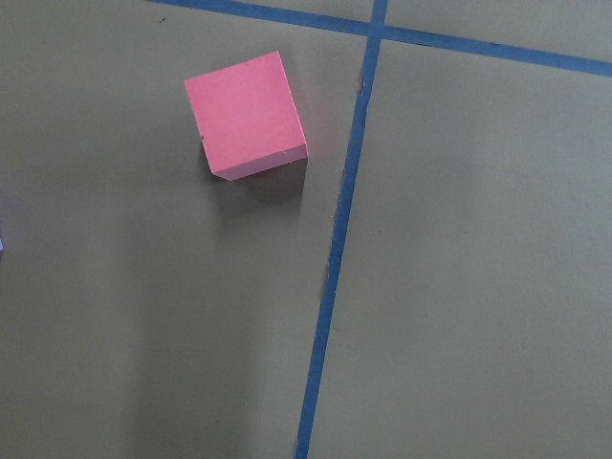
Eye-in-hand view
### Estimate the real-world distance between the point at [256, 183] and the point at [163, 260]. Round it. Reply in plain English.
Just about 9 centimeters.

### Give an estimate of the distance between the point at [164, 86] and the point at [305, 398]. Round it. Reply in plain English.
Roughly 26 centimeters.

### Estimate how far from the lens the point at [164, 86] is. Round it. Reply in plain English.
Maybe 34 centimeters.

